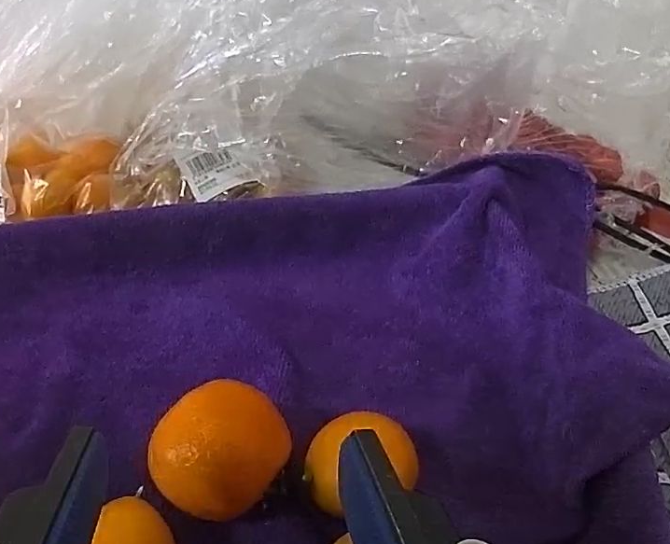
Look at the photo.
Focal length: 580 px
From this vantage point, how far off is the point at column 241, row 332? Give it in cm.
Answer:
23.8 cm
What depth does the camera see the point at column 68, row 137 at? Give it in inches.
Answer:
12.7 in
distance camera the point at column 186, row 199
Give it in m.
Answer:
0.296 m
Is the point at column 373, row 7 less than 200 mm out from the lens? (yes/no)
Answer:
no
